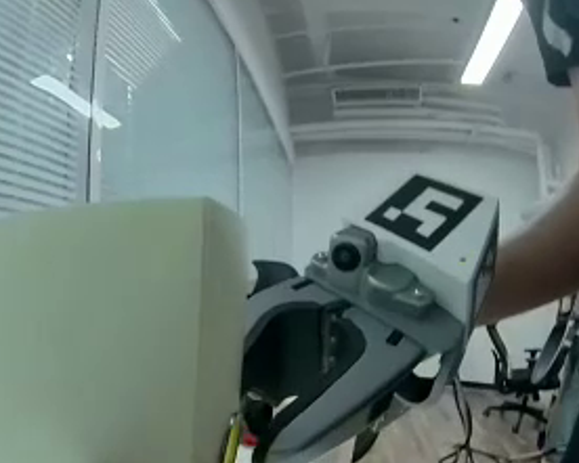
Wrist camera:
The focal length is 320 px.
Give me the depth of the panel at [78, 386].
Approx. 6.7 centimetres.
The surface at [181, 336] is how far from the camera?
Approx. 7.3 centimetres.
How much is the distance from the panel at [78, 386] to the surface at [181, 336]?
Approx. 3.5 centimetres.
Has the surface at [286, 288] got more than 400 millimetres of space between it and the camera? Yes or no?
No.
